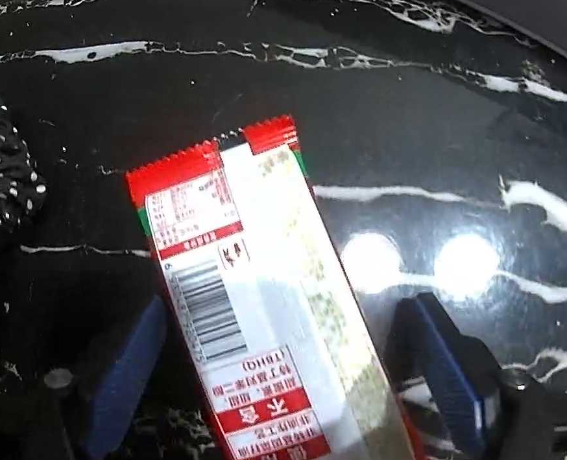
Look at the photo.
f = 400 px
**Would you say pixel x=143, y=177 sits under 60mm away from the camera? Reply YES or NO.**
NO

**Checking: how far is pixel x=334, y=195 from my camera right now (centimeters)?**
13.1cm

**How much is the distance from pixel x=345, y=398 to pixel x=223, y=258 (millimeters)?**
56mm

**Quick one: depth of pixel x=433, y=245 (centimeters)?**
12.8cm

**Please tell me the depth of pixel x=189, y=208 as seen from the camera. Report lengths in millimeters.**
121mm

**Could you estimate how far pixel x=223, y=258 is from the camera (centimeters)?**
11.8cm

